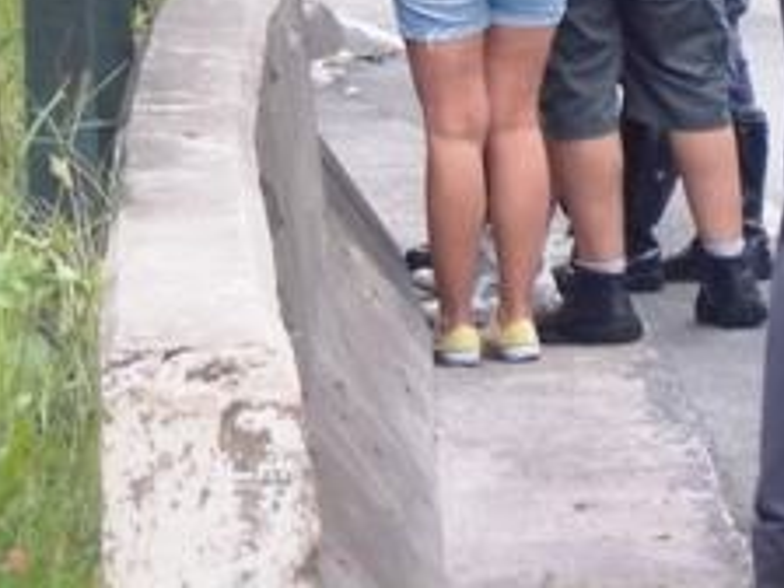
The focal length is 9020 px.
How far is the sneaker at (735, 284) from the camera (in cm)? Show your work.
Opposite edges: (741, 247), (741, 330)
Actual span across the line of sight ≈ 16.3 cm
Span in pixels = 330 − 247 = 83 px
Depth = focal length × actual span ÷ span in pixels = 9020 × 16.3 ÷ 83 = 1771.4 cm
